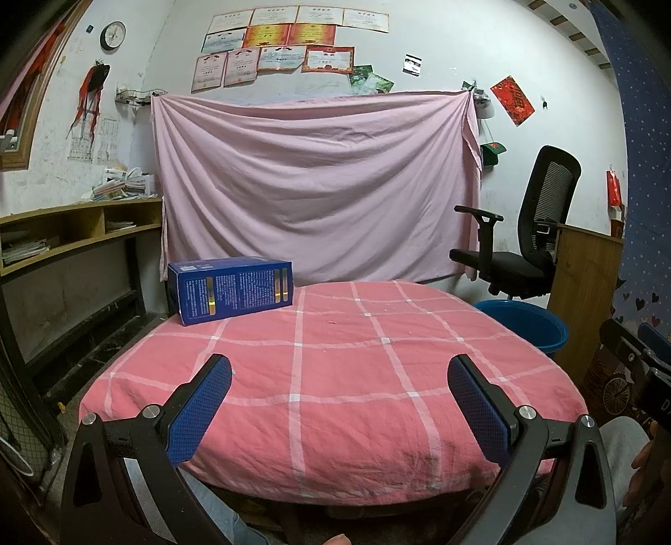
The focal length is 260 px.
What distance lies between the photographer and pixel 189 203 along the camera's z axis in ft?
3.625

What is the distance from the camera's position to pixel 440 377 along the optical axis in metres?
0.230

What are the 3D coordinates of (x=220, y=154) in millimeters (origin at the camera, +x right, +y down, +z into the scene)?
(-570, -633, 1062)

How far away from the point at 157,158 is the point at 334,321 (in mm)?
1335

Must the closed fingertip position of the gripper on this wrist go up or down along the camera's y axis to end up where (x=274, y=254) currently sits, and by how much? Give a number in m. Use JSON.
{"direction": "up", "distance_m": 0.176}

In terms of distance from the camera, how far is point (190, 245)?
1.135 meters

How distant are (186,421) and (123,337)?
1.471 metres

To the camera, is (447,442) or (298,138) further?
(298,138)

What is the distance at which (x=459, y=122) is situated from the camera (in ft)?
3.718

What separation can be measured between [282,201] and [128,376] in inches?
43.69

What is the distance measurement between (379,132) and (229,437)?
4.408 ft

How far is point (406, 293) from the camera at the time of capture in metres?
0.531

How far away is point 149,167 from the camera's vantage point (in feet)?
3.496

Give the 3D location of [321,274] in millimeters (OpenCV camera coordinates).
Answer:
(-74, -41, 1296)

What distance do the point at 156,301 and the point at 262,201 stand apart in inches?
36.52

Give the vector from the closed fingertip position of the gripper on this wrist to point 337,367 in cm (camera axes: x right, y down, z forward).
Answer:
(0.1, 5.1, 12.3)

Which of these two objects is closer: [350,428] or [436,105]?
[350,428]

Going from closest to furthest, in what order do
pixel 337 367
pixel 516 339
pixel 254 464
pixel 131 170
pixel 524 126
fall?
pixel 254 464
pixel 337 367
pixel 516 339
pixel 131 170
pixel 524 126

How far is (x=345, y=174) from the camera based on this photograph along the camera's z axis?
1.176 metres

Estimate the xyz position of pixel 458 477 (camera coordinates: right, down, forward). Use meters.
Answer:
(0.092, 0.147, 0.136)

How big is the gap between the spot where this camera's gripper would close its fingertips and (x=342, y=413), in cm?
9.1

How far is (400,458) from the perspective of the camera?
15.1 centimetres

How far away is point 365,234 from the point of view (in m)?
1.285

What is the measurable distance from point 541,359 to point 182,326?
474mm

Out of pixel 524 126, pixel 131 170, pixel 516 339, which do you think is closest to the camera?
pixel 516 339

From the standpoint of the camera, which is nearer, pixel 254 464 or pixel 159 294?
pixel 254 464

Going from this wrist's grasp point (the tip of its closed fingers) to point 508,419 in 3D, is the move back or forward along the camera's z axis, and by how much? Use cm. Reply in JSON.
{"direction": "back", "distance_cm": 7.2}
